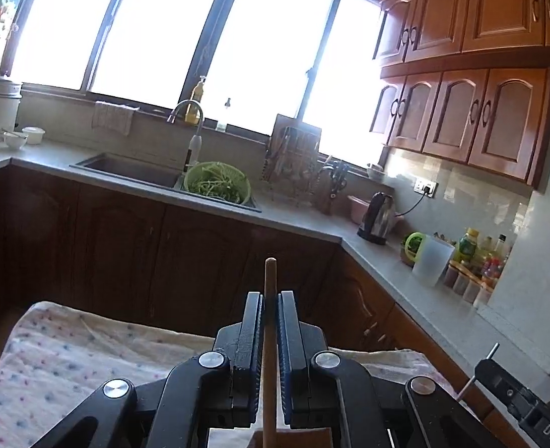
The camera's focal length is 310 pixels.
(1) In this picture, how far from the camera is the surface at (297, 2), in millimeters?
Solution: 1601
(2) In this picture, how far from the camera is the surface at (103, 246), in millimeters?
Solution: 1087
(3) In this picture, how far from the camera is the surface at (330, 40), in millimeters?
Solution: 1717
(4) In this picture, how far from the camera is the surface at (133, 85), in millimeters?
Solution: 1571
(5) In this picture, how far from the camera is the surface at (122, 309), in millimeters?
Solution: 1188
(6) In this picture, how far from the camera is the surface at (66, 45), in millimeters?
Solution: 1360
